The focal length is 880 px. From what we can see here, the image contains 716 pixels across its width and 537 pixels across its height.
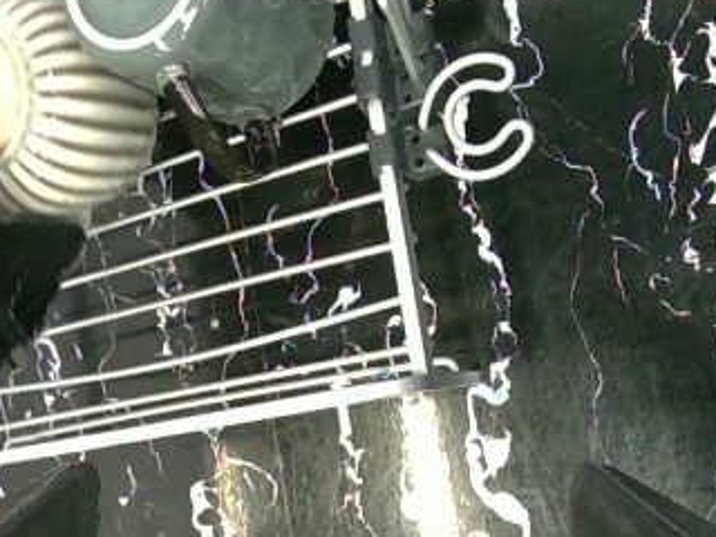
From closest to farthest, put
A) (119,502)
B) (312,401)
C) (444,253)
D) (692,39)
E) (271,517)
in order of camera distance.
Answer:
1. (312,401)
2. (692,39)
3. (444,253)
4. (271,517)
5. (119,502)

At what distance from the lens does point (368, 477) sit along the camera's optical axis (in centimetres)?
44.6

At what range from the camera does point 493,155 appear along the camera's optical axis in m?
0.43

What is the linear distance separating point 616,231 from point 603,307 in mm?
35

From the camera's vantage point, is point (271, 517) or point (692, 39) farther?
point (271, 517)

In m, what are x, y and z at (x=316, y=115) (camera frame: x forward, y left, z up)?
(0.462, 0.022, 0.078)

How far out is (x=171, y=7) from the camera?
350 millimetres

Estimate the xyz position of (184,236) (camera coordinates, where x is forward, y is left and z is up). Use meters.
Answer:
(0.501, 0.099, 0.018)

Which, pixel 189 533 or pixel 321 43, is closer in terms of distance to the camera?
pixel 321 43

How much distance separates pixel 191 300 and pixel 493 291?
0.18 meters

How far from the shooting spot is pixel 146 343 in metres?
0.51

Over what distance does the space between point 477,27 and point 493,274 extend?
11.8 cm

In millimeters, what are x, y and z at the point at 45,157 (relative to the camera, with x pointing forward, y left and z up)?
(391, 138, 48)

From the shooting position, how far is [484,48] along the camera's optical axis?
0.43 meters

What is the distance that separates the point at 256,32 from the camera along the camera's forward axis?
36.8 centimetres

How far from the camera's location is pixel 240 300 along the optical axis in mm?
483

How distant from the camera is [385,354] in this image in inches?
16.82

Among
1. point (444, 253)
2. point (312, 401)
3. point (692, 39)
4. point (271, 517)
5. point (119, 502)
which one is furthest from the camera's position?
point (119, 502)

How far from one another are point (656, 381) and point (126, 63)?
264 mm

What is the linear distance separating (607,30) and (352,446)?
9.18 inches

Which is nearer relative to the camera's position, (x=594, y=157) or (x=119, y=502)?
(x=594, y=157)

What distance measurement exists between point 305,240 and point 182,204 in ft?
0.27

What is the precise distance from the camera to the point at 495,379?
42.0cm
